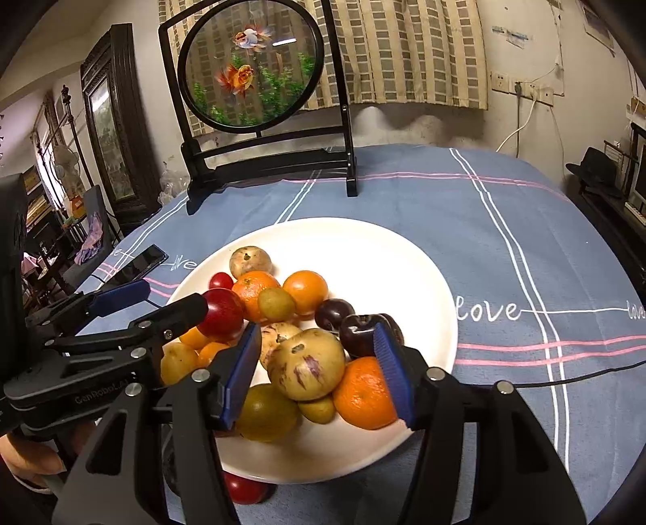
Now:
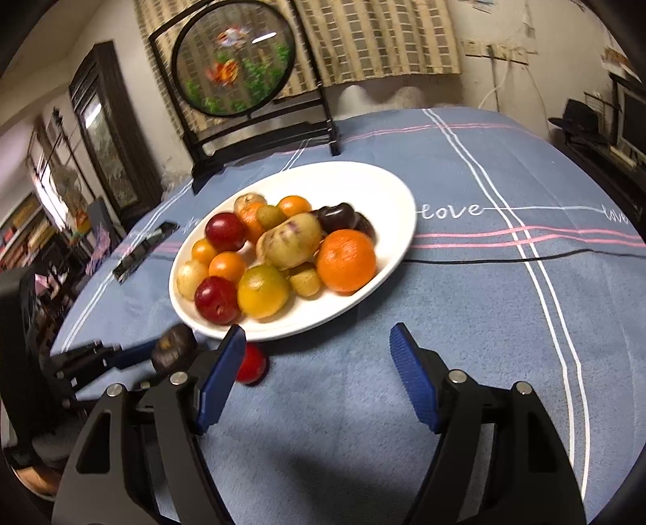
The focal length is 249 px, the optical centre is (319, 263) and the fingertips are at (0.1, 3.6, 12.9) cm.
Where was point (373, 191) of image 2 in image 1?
[402, 274]
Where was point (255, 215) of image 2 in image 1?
[257, 295]
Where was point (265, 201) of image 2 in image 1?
[269, 262]
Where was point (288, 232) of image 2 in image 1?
[306, 372]
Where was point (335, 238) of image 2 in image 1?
[362, 376]
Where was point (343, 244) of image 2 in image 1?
[372, 387]
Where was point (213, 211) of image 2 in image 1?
[207, 261]
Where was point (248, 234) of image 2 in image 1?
[246, 314]
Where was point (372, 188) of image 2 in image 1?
[401, 269]
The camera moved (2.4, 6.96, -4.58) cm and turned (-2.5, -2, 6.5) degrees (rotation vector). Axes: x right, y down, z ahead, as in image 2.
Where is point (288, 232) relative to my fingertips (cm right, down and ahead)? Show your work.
In image 1: (306, 372)
Lens distortion: small
Without the rotation = (306, 372) rotated by (2.5, 2, -6.5) degrees = (326, 360)
Disparity in y = 360 - 232 = 128 px
Pixels from centre = 360 - 263 = 97 px
Depth = (focal length · move down - pixels from centre · move ahead) / disparity = (249 · 6.96 - 97 · (-4.58)) / 128 = (1733.04 - (-444.26)) / 128 = 2177.3 / 128 = 17.0 cm
Right of the camera = (x - centre x) · depth / focal length = (288 - 319) · 17.0 / 249 = -2.1 cm
Down from the camera = (y - centre y) · depth / focal length = (232 - 263) · 17.0 / 249 = -2.1 cm
From the fingertips = (right, down, depth) - fingertips = (-2.1, -2.1, 17.0) - (0.1, 3.6, 12.9) = (-2.2, -5.7, 4.1) cm
Between the fingers? no
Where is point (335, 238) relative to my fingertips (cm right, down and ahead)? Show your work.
In image 1: (362, 376)
Lens distortion: small
Without the rotation = (362, 376) rotated by (2.5, 2, -6.5) degrees = (382, 358)
Disparity in y = 358 - 238 = 120 px
Pixels from centre = 358 - 263 = 95 px
Depth = (focal length · move down - pixels from centre · move ahead) / disparity = (249 · 6.96 - 95 · (-4.58)) / 120 = (1733.04 - (-435.1)) / 120 = 2168.14 / 120 = 18.1 cm
Right of the camera = (x - centre x) · depth / focal length = (335 - 319) · 18.1 / 249 = 1.2 cm
Down from the camera = (y - centre y) · depth / focal length = (238 - 263) · 18.1 / 249 = -1.8 cm
From the fingertips = (right, down, depth) - fingertips = (1.2, -1.8, 18.1) - (0.1, 3.6, 12.9) = (1.1, -5.4, 5.2) cm
Between the fingers? no
